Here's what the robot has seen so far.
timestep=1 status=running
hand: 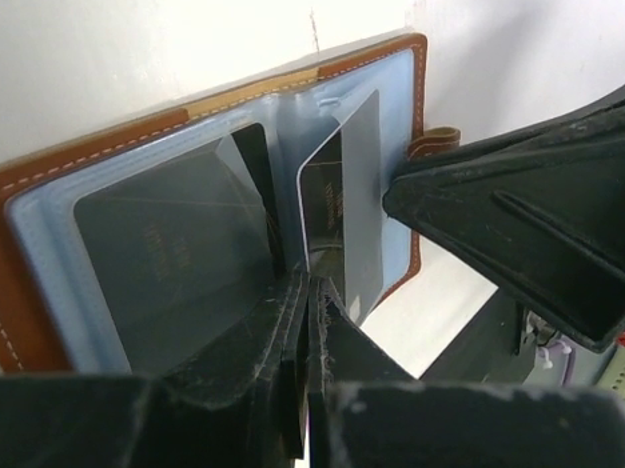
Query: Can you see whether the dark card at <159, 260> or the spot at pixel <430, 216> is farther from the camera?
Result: the spot at pixel <430, 216>
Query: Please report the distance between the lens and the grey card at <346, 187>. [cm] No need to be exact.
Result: ~16 cm
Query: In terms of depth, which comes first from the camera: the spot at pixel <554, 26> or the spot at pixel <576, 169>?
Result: the spot at pixel <576, 169>
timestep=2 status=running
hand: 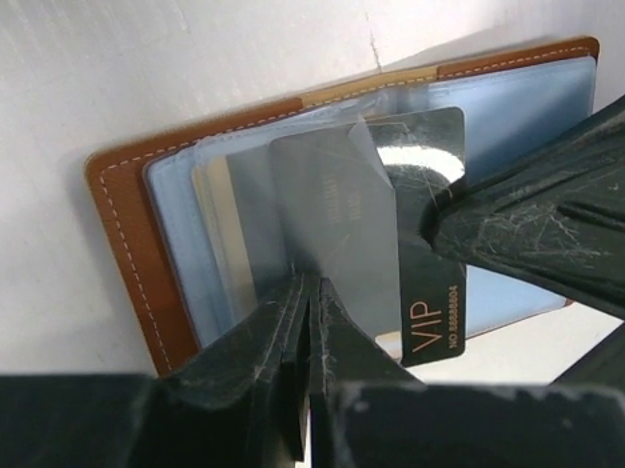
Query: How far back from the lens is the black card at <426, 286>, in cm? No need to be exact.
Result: ~17 cm
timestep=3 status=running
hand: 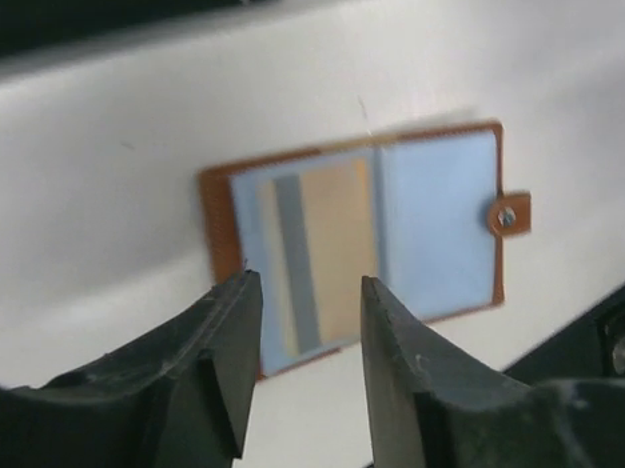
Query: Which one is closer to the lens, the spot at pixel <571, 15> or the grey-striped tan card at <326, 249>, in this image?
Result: the grey-striped tan card at <326, 249>
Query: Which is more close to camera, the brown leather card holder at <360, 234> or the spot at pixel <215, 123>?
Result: the spot at pixel <215, 123>
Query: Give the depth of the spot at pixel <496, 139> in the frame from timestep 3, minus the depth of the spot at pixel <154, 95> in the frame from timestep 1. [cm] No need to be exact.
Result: 15 cm
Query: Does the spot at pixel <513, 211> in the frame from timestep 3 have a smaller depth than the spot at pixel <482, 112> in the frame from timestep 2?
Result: no
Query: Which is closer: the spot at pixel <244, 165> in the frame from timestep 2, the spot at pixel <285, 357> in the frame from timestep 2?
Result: the spot at pixel <285, 357> in the frame from timestep 2
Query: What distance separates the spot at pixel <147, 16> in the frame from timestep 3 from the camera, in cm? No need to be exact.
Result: ~17 cm
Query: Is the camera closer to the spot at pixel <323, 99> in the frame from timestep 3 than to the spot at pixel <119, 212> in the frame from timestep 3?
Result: no
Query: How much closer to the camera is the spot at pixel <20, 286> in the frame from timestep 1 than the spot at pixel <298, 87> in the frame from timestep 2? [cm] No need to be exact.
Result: 3 cm
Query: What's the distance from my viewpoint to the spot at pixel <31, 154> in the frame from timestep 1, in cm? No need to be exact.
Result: ~11 cm
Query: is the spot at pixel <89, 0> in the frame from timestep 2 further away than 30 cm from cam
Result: no
